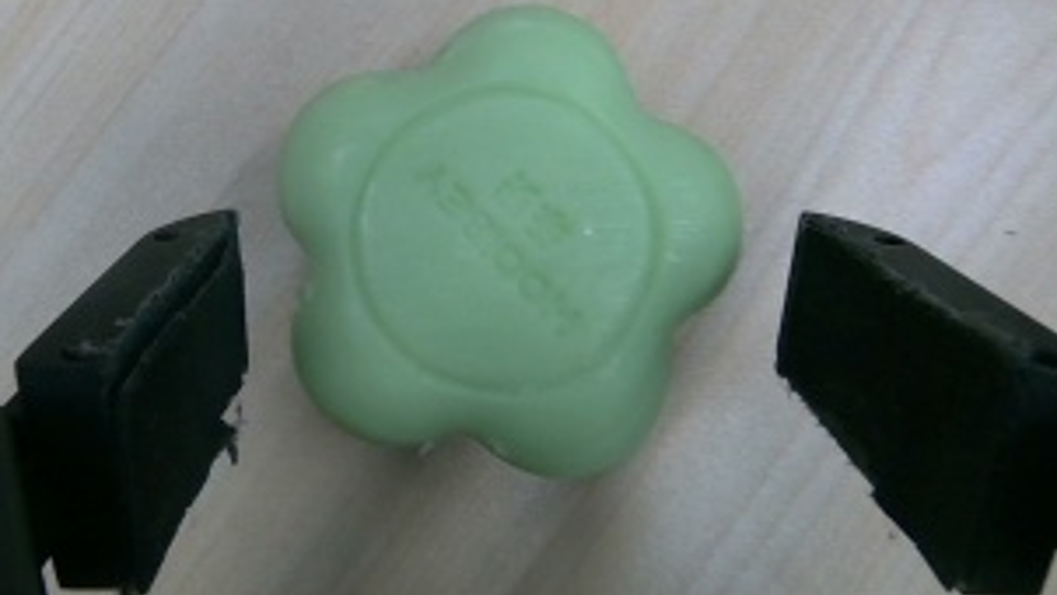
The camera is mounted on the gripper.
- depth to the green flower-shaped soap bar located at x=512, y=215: 9.6 centimeters
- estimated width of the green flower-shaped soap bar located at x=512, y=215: 6.0 centimeters
